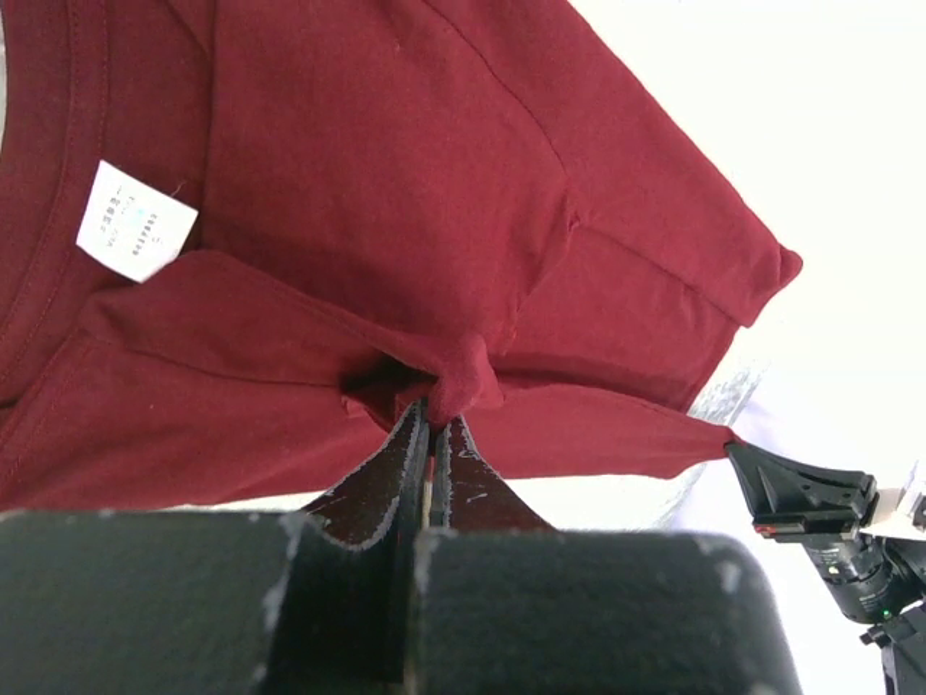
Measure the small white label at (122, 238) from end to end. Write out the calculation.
Physical size ≈ 3.2 cm
Endpoints: (107, 267), (150, 188)
Apparent size = √((150 - 107)² + (267 - 188)²) = 90 px
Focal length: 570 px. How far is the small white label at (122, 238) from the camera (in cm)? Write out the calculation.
Distance = focal length · physical size / apparent size = 570 · 3.2 / 90 = 20.3 cm
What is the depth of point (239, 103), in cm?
19.5
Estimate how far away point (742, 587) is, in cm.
3.1
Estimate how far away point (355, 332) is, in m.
0.262
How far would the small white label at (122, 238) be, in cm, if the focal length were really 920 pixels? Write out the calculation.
Distance = focal length · physical size / apparent size = 920 · 3.2 / 90 = 32.7 cm
